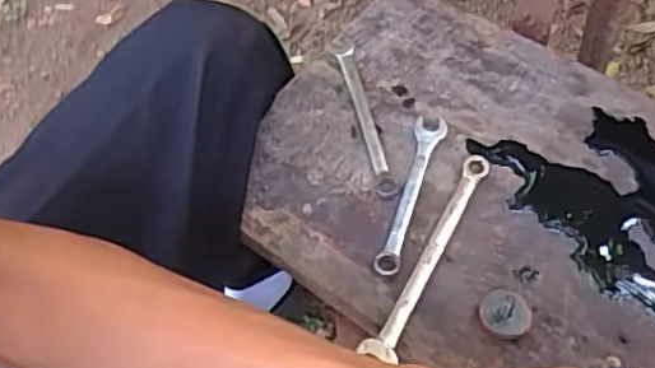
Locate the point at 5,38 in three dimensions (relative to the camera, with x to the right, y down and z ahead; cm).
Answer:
(-53.7, -24.5, 121.7)

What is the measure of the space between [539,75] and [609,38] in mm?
436

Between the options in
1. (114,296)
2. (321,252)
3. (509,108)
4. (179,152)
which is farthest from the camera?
(509,108)

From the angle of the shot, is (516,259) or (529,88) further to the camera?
(529,88)

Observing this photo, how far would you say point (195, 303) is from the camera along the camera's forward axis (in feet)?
1.247

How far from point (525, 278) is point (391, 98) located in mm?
184

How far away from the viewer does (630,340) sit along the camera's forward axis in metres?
0.474

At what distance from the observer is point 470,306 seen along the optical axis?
495 millimetres

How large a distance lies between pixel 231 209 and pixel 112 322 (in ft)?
0.568

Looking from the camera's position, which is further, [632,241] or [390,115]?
[390,115]

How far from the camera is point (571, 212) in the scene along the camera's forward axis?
525 millimetres

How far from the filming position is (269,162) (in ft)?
1.859

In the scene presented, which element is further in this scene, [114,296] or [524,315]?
[524,315]

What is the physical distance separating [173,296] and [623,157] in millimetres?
359

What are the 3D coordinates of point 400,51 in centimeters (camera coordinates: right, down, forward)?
(6.5, -11.7, 62.1)

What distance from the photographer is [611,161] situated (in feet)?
1.790

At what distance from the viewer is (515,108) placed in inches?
22.75

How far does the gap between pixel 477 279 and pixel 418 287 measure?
0.136 feet

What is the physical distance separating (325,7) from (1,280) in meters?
0.989

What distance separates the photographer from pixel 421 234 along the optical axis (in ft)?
1.719

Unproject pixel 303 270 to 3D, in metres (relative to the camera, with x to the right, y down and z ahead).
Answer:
(-0.016, 0.061, 0.521)

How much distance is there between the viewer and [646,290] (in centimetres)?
49.2

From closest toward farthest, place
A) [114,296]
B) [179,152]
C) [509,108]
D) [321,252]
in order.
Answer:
[114,296] < [179,152] < [321,252] < [509,108]
